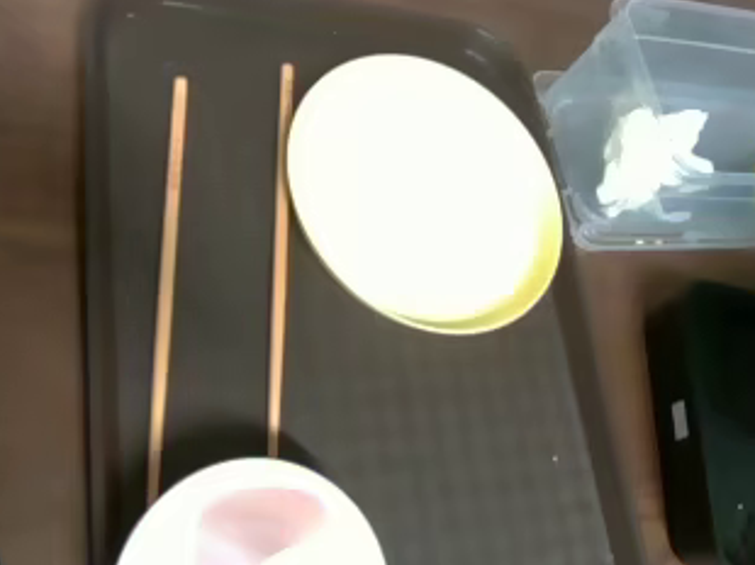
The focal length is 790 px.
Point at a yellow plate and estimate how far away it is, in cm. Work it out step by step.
Position in the image: (420, 178)
Edges: (315, 86), (532, 303)
Span in the image = sqrt((532 - 315)**2 + (303 - 86)**2) = 307 px
True span ~ 18.4 cm
Depth = focal length * true span / span in the image = 790 * 18.4 / 307 = 47.3 cm
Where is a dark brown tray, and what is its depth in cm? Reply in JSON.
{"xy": [446, 422], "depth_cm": 44.4}
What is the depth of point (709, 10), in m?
0.53
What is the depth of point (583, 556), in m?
0.45
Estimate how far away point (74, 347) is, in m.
0.38
